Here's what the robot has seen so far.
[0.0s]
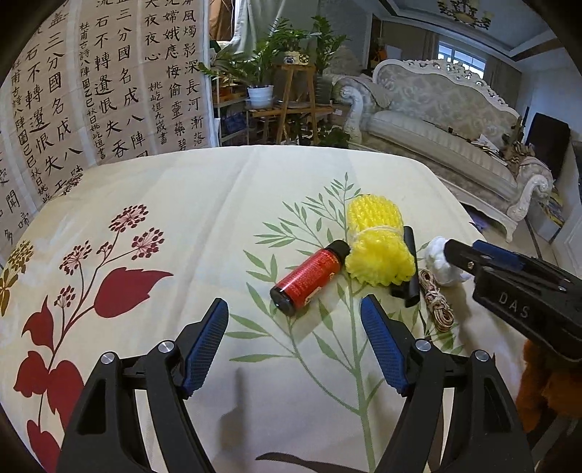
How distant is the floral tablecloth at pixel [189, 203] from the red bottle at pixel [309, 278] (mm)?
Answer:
172 millimeters.
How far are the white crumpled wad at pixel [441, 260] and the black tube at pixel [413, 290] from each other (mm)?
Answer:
38 millimeters.
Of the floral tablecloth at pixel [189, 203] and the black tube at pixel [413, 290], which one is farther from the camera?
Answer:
The floral tablecloth.
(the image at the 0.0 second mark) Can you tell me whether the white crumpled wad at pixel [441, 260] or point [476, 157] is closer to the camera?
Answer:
The white crumpled wad at pixel [441, 260].
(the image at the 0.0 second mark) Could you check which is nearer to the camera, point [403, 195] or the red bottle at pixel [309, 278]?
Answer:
The red bottle at pixel [309, 278].
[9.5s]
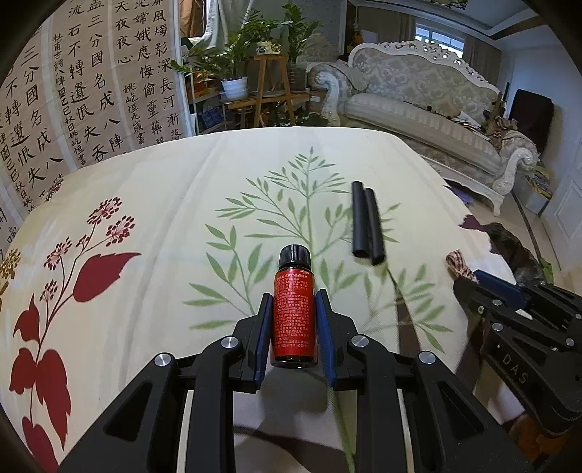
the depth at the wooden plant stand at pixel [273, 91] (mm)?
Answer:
1143 millimeters.
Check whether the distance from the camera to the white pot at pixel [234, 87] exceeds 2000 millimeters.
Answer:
No.
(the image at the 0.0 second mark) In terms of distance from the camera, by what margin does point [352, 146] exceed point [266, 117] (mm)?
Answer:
297 millimeters.
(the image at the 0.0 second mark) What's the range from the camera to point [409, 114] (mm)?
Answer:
1614 millimeters.
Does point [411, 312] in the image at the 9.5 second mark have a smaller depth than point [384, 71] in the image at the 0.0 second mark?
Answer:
Yes.
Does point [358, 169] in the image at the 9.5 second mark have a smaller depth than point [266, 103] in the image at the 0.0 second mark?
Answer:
Yes.
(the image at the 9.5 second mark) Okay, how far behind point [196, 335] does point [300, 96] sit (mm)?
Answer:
1071 millimeters.
